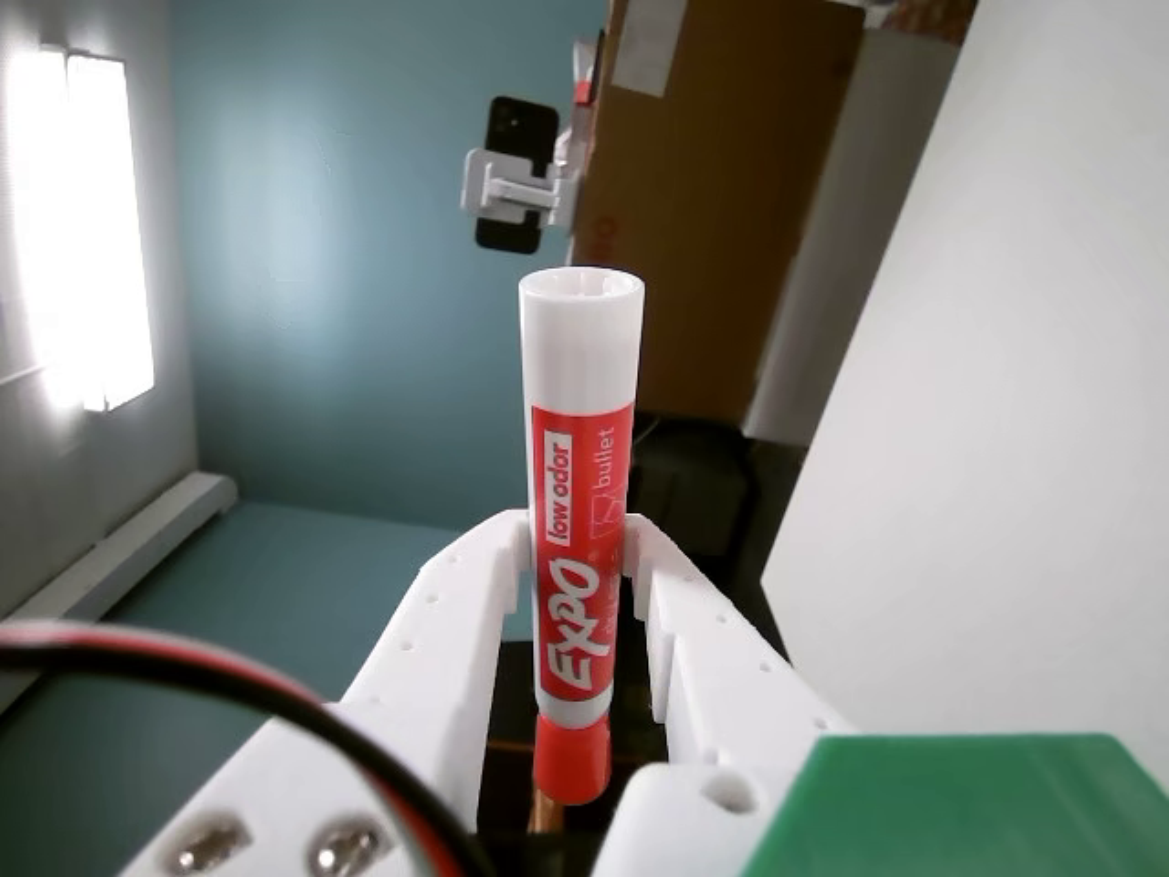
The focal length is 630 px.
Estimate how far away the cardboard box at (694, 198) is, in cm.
67.0
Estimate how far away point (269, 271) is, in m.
3.275
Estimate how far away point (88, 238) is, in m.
2.534
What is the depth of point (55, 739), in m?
2.062
